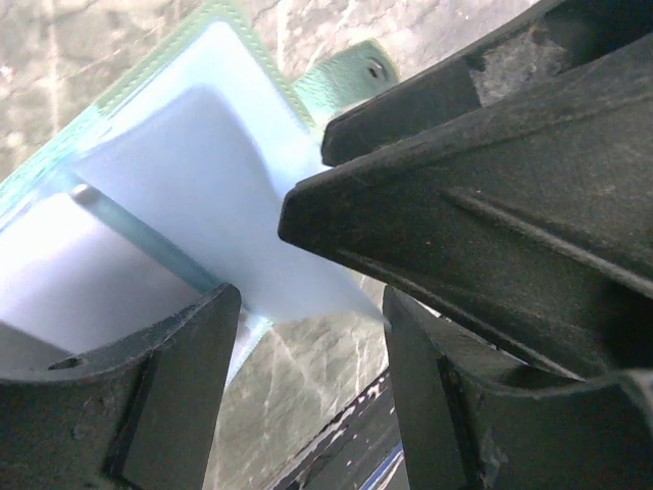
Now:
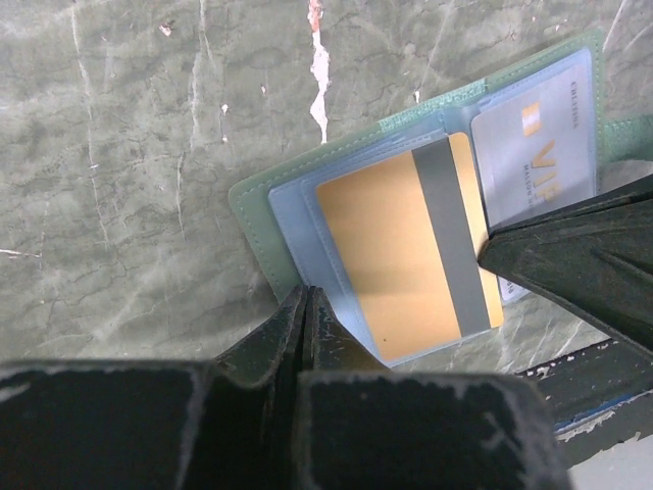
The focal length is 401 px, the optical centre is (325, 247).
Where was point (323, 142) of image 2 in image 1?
out of view
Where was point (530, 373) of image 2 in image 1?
[361, 398]
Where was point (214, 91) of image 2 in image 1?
out of view
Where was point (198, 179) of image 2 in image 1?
out of view
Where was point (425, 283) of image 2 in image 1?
hidden
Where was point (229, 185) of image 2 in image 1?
out of view
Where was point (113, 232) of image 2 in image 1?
out of view
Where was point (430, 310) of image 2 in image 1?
hidden
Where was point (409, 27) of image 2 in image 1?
[1, 114]
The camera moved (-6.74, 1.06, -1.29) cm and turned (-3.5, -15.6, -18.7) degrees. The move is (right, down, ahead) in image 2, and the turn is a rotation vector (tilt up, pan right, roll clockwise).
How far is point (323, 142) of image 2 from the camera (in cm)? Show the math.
Match in image 1: out of view, so can't triangulate
Estimated depth ≈ 13.8 cm
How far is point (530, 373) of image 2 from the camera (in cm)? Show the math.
Match in image 1: (361, 398)
Lens distortion: small
Corrected for the turn = (361, 398) rotated by (3.5, 15.6, 18.7) degrees = (423, 399)
Disparity in x = 423 − 530 = -107 px
Pixels from centre = 423 − 325 = 98 px
Depth = (focal length × move right − pixels from centre × move ahead) / disparity = (401 × (-6.74) − 98 × (-1.29)) / (-107) = (-2702.74 − (-126.42)) / (-107) = -2576.32 / (-107) = 24.1 cm
